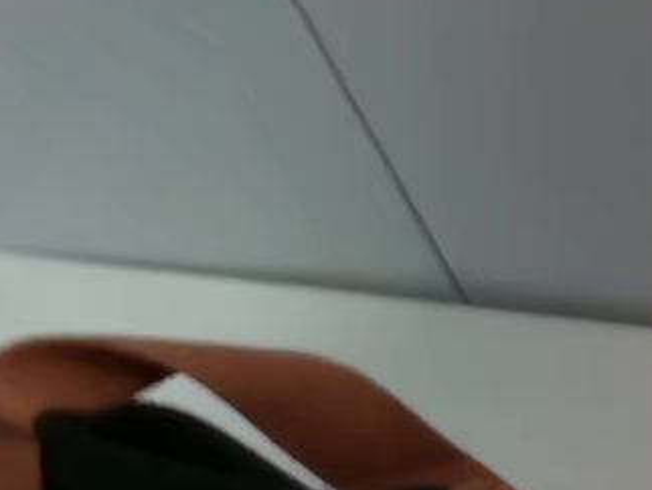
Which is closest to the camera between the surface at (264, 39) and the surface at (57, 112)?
the surface at (264, 39)
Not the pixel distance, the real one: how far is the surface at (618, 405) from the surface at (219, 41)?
209 millimeters
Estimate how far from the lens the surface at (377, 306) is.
575 millimeters
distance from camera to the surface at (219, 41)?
491 millimeters
